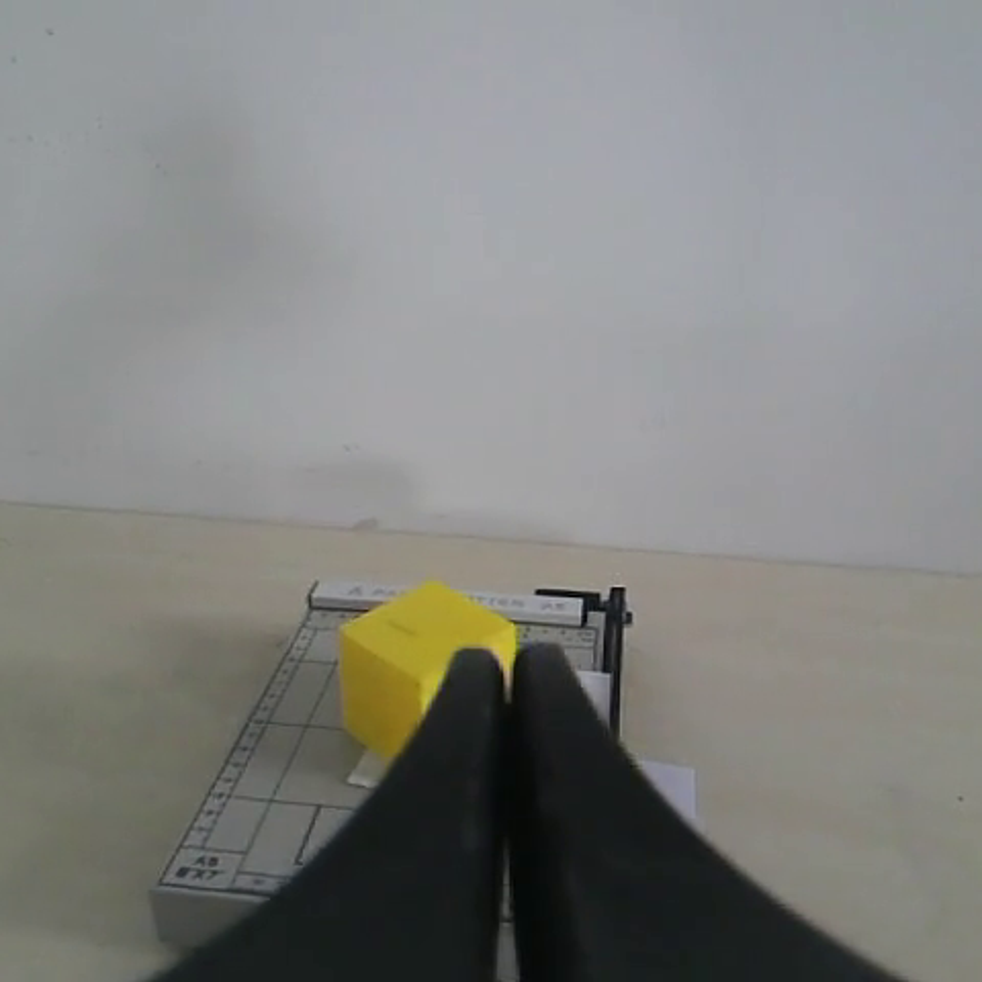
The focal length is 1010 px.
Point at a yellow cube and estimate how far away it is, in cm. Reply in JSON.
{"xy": [395, 653], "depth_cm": 45.5}
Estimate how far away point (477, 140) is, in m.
0.624
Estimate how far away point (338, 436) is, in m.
0.729
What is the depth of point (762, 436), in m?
0.682
